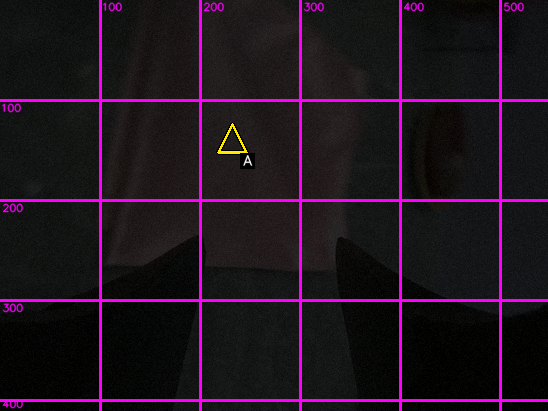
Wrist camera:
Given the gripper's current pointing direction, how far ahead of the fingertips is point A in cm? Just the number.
14.9
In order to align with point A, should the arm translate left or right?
left
